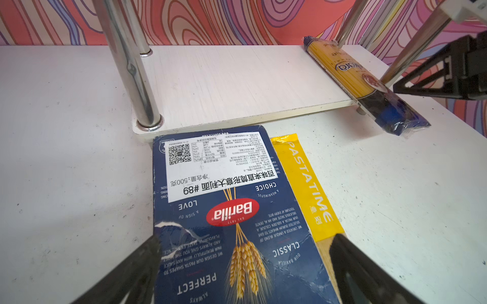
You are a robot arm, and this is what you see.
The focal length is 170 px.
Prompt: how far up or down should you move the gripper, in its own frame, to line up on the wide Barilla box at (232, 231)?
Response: It's 0.042 m down.

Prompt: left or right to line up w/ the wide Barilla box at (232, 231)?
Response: Going by the photo, left.

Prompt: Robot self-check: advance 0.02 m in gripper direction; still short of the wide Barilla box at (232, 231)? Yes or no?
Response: Yes.

